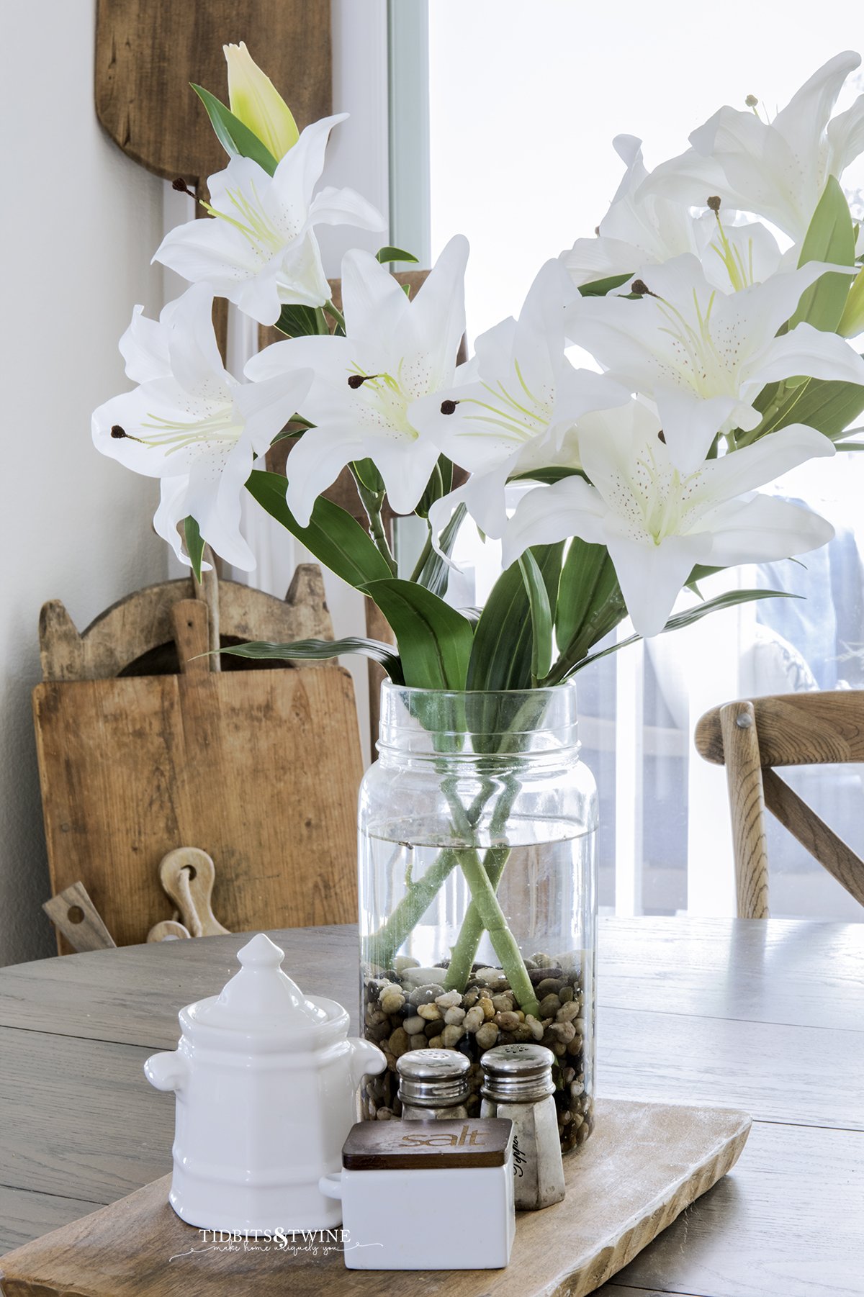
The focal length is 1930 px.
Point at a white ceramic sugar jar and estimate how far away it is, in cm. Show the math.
Location: (261, 1100)
Edges: (245, 1230), (276, 947)
Apparent size = √((276 - 245)² + (1230 - 947)²) = 285 px
Real size ≈ 16.0 cm
Distance = focal length · real size / apparent size = 1930 · 16.0 / 285 = 108.4 cm
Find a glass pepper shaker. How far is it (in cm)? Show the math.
Location: (528, 1118)
Edges: (511, 1044), (545, 1206)
Apparent size = √((545 - 511)² + (1206 - 1044)²) = 166 px
Real size ≈ 9.4 cm
Distance = focal length · real size / apparent size = 1930 · 9.4 / 166 = 109.3 cm
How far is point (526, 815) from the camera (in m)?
1.135
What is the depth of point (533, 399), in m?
1.022
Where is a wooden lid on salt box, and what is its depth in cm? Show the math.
Location: (427, 1144)
Edges: (343, 1149), (511, 1139)
Apparent size = √((511 - 343)² + (1149 - 1139)²) = 168 px
Real size ≈ 9.1 cm
Distance = focal length · real size / apparent size = 1930 · 9.1 / 168 = 104.5 cm
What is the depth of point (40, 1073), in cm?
145.1
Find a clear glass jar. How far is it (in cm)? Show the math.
Location: (480, 889)
Edges: (469, 694), (477, 1110)
Apparent size = √((477 - 469)² + (1110 - 694)²) = 416 px
Real size ≈ 24.5 cm
Distance = focal length · real size / apparent size = 1930 · 24.5 / 416 = 113.7 cm
